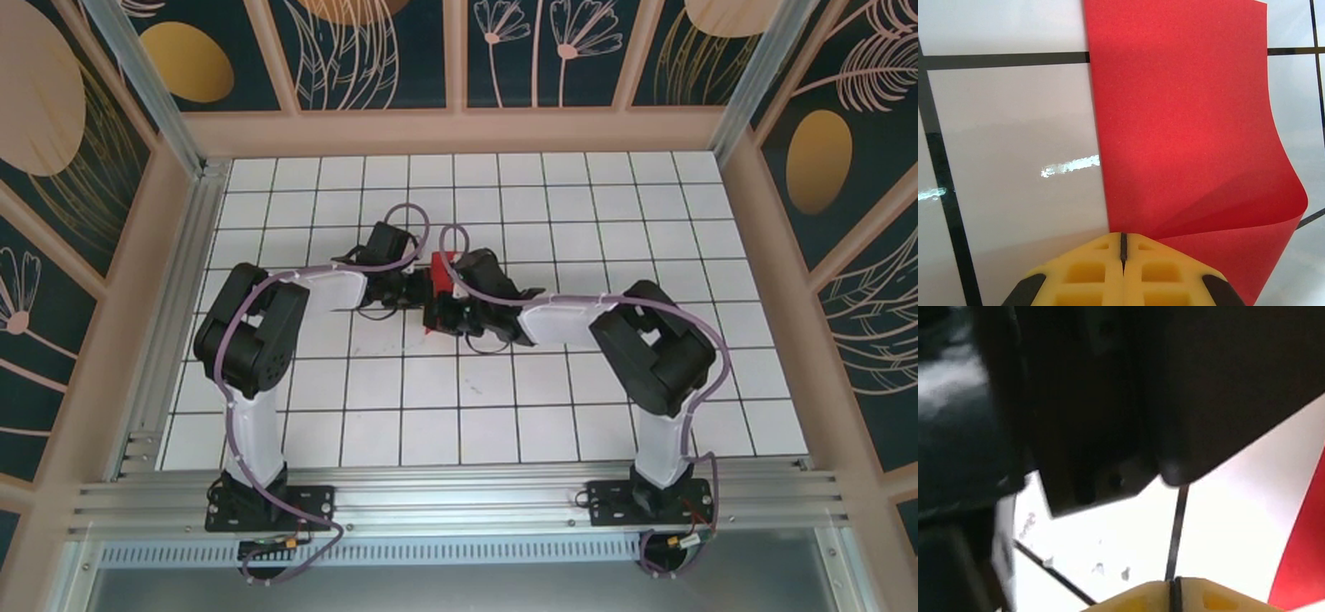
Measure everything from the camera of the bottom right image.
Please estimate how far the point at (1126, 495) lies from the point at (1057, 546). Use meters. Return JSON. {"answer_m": 0.129}
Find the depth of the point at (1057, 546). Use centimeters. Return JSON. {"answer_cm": 20.9}
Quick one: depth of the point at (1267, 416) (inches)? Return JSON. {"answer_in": 3.1}
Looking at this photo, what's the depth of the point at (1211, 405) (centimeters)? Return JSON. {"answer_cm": 7.6}
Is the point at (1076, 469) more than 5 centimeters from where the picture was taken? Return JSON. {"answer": true}
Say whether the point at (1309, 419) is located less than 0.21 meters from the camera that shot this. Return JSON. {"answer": true}
